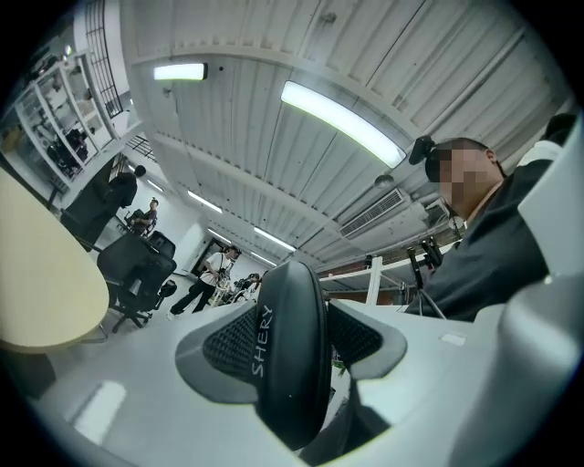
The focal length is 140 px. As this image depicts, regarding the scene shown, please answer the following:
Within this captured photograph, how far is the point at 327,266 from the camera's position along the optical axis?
147.29 inches

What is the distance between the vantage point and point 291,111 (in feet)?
4.25

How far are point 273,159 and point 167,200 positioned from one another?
5513mm

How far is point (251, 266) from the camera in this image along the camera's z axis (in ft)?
20.09

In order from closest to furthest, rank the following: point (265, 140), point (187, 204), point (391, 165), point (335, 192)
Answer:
point (391, 165) < point (265, 140) < point (335, 192) < point (187, 204)

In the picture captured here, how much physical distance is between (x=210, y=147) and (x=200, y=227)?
405.3 centimetres

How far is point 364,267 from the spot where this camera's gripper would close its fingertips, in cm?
184.9

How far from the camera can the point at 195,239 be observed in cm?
521.9

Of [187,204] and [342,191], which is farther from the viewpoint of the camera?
[187,204]

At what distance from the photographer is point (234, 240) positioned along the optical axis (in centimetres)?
562.6

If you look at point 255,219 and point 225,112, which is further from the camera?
point 255,219

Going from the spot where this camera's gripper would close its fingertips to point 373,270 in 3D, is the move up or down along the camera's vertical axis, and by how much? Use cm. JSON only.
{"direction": "down", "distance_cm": 36.0}

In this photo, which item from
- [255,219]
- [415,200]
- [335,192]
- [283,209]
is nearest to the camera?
[415,200]

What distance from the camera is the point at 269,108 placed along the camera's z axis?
1.33 meters

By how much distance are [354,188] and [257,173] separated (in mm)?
1678

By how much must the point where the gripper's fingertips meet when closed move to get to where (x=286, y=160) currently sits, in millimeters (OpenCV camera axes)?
(-94, -1152, 1822)

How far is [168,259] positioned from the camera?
3.588 ft

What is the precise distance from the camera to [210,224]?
573.1 cm

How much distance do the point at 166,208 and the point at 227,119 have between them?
5.07 metres

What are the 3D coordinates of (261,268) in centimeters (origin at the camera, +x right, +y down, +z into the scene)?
(-140.8, 162.3, 621.2)

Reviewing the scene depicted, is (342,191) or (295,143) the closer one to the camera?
(295,143)

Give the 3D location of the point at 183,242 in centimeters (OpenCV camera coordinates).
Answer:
(-422.7, 33.0, 459.8)

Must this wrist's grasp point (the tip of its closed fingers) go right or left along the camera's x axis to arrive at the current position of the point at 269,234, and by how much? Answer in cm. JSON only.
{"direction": "left", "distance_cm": 57.6}

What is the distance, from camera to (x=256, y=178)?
2.45 meters

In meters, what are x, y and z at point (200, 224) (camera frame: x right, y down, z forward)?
(-3.821, -0.375, 5.146)

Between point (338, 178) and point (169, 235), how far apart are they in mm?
6004

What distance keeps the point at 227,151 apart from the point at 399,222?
298.2cm
